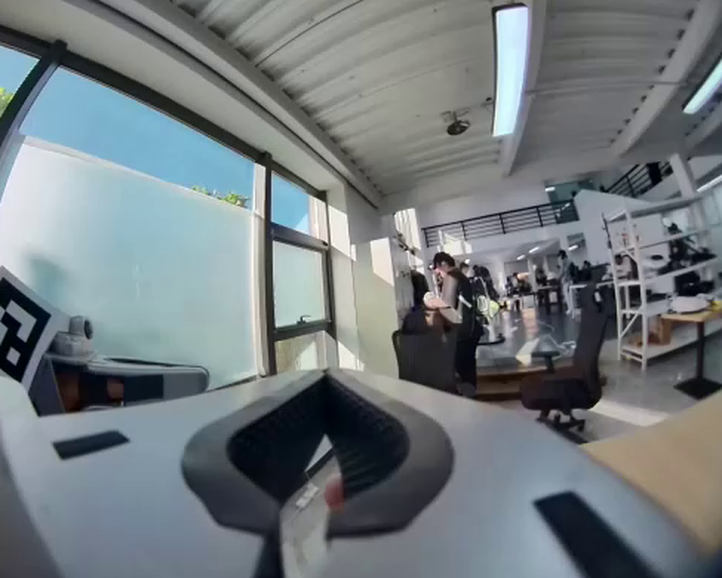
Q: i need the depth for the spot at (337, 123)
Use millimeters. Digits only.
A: 1636
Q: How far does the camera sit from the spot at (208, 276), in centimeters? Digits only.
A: 115.5
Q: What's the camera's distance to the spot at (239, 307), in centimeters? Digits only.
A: 136.2
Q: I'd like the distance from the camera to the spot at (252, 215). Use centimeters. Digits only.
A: 146.6
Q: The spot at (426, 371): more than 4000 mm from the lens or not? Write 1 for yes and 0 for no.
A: 0
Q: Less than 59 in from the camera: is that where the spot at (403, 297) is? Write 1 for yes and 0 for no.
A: 0
